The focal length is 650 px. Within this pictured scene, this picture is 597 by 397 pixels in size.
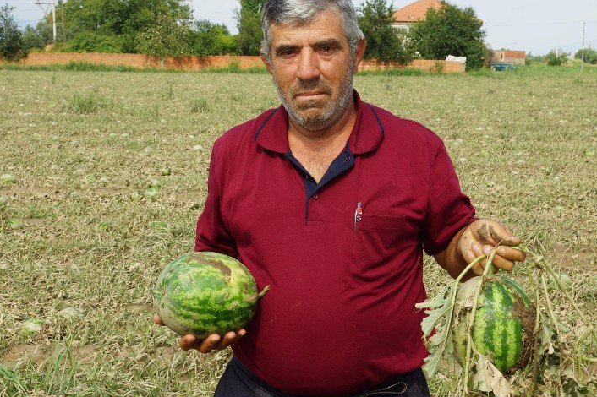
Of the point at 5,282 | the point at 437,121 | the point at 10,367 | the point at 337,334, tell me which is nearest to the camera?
the point at 337,334

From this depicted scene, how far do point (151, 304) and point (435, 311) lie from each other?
3004mm

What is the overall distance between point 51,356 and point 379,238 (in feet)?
7.85

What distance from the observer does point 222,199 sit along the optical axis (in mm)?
2475

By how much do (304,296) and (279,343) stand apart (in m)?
0.20

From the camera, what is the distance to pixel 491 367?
5.93 feet

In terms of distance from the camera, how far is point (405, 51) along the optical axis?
4790 cm

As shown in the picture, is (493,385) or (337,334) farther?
(337,334)

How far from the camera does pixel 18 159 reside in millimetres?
9125

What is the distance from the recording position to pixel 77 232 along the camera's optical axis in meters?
5.94

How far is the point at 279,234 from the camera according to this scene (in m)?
2.25

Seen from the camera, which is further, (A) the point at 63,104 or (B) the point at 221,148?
(A) the point at 63,104

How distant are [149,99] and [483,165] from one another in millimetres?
11982

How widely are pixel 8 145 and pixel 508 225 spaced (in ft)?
25.3

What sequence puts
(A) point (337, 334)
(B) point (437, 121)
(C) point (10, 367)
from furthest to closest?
(B) point (437, 121), (C) point (10, 367), (A) point (337, 334)

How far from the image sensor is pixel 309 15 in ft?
7.45

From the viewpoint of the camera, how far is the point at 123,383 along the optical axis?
3482 millimetres

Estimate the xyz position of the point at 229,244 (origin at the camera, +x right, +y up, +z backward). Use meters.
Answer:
(-0.28, -0.19, -2.69)

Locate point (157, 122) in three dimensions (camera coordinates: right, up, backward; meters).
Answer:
(-2.83, 1.53, -13.26)

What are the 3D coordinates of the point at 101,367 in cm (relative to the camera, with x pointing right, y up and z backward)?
(-107, -92, -361)

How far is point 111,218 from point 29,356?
264 centimetres

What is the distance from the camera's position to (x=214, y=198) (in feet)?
8.37

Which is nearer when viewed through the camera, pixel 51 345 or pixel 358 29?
pixel 358 29
